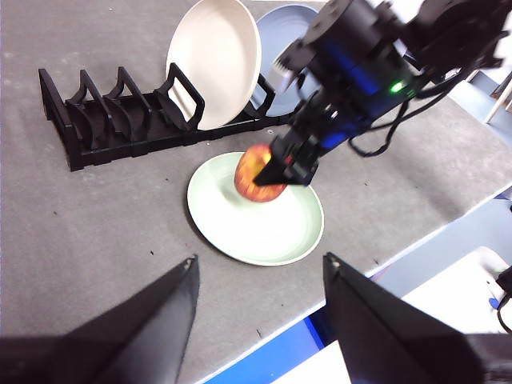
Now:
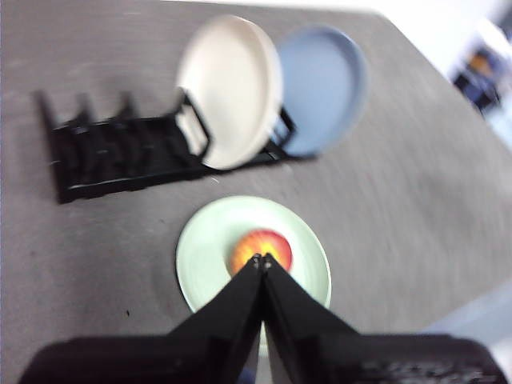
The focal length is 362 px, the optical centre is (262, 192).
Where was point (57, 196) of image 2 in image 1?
[67, 165]
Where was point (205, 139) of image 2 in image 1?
[195, 107]
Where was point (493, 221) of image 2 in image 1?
[453, 163]
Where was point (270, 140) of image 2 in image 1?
[250, 104]
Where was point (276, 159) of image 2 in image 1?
[257, 120]
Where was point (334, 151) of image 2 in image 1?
hidden
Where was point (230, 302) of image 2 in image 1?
on the gripper
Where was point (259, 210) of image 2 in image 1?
hidden
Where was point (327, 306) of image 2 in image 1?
[323, 234]
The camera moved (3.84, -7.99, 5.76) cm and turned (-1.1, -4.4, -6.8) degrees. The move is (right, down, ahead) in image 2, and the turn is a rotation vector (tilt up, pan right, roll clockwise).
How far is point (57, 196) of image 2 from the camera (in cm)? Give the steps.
Match in image 1: (67, 165)
Lens distortion: small
Corrected for the turn = (67, 165) rotated by (1.1, 4.4, 6.8) degrees = (106, 139)
Parallax in y = 139 - 196 = -57 px
Pixels from centre = 139 - 192 = -53 px
Depth = (focal length * move down - pixels from centre * move ahead) / parallax = (362 * (-7.99) - (-53) * 5.76) / (-57) = (-2892.38 - (-305.28)) / (-57) = -2587.1 / (-57) = 45.4 cm
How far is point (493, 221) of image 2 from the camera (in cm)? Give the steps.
Match in image 1: (453, 163)
Lens distortion: small
Corrected for the turn = (453, 163) rotated by (1.1, 4.4, 6.8) degrees = (493, 180)
Parallax in y = 180 - 221 = -41 px
Pixels from centre = 180 - 192 = -12 px
Depth = (focal length * move down - pixels from centre * move ahead) / parallax = (362 * (-7.99) - (-12) * 5.76) / (-41) = (-2892.38 - (-69.12)) / (-41) = -2823.26 / (-41) = 68.9 cm
